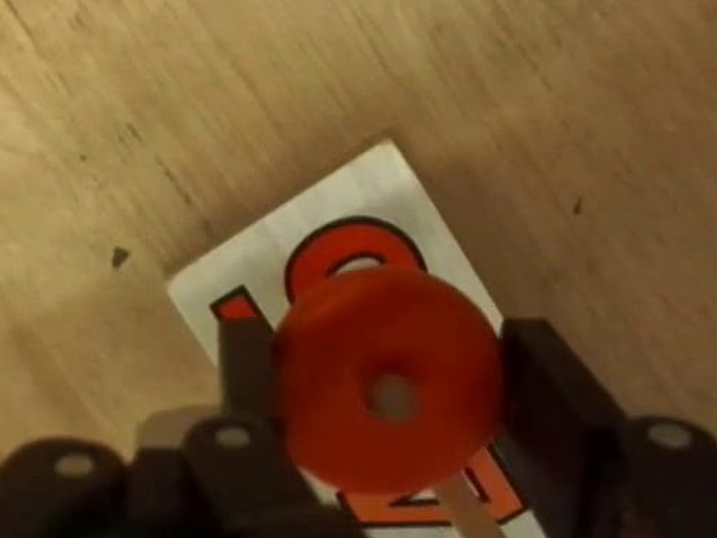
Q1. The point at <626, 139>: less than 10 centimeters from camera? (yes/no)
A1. no

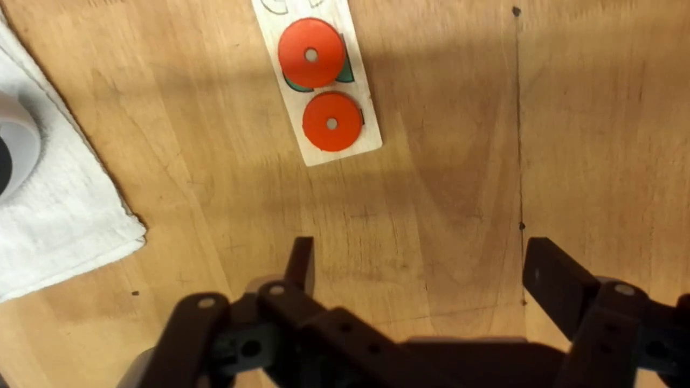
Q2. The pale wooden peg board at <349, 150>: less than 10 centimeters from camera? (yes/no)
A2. no

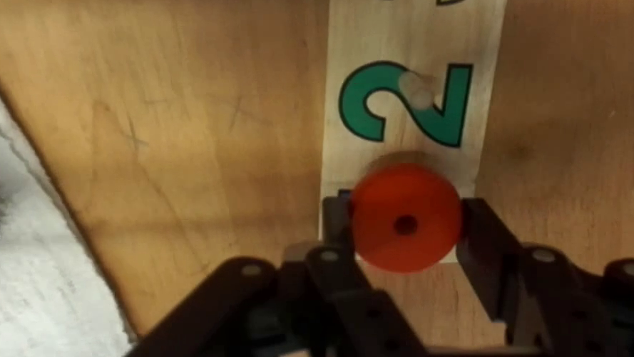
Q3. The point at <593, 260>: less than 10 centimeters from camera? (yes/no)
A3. no

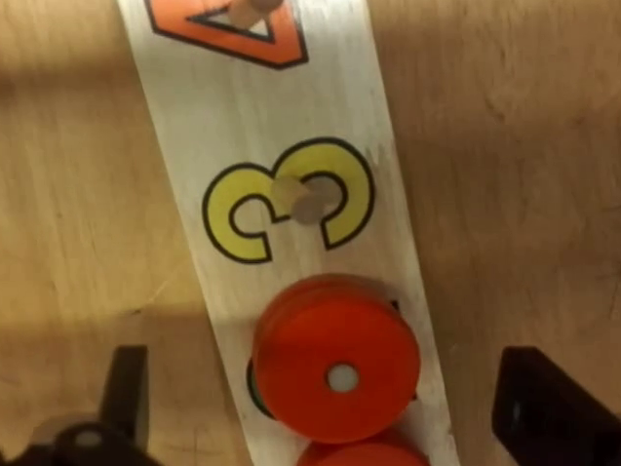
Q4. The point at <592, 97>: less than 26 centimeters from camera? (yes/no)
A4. yes

